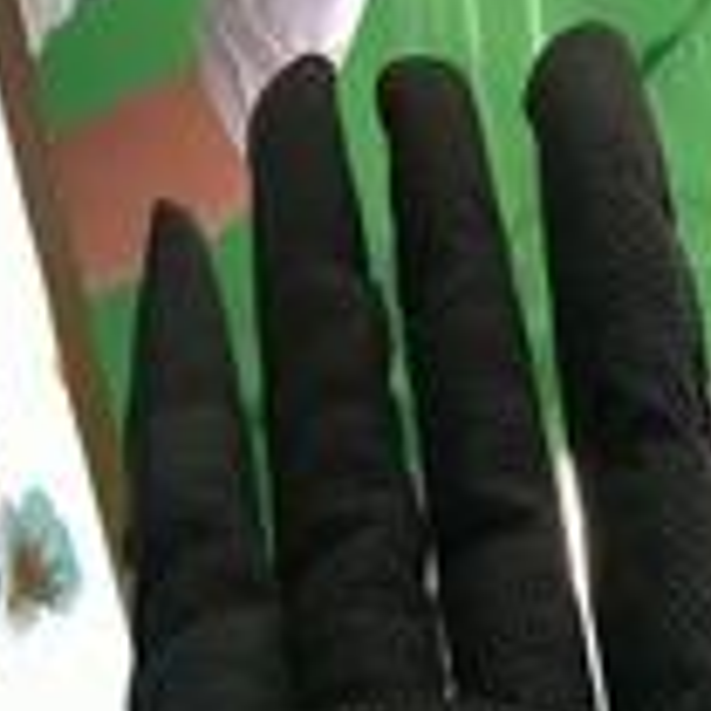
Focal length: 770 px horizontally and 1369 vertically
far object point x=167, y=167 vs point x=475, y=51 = point x=475, y=51
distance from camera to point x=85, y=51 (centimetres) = 119.0
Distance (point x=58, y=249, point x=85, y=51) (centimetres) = 80.7
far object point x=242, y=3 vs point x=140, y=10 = point x=140, y=10
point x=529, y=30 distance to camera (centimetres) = 122.8
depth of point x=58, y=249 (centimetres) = 44.8
